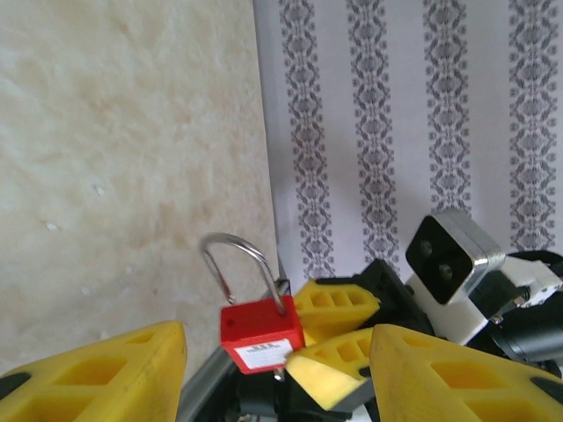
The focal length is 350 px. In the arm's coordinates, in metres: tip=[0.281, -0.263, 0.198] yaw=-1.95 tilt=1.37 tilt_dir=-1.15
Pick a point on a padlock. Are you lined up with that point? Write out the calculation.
Padlock: at (260, 331)
Where the gripper would land if it went straight down: left of the image
Offset right in the image ≈ 0.068 m
Offset up in the image ≈ 0.001 m
Image right, in the arm's axes = (cos(yaw), sin(yaw)) = (cos(-1.95), sin(-1.95)) = (-0.370, -0.929)
Image up, in the arm's axes = (-sin(yaw), cos(yaw)) = (0.929, -0.370)
Move = offset right · image right + offset up · image up = 0.068 · (-0.370, -0.929) + 0.001 · (0.929, -0.370) = (-0.024, -0.064) m
New position = tip + move = (0.281, -0.263) + (-0.024, -0.064) = (0.257, -0.327) m
Distance to move = √((-0.024)² + (-0.064)²) = 0.068 m
Lined up (within 0.02 m)? 0.068 ≥ 0.02, so no
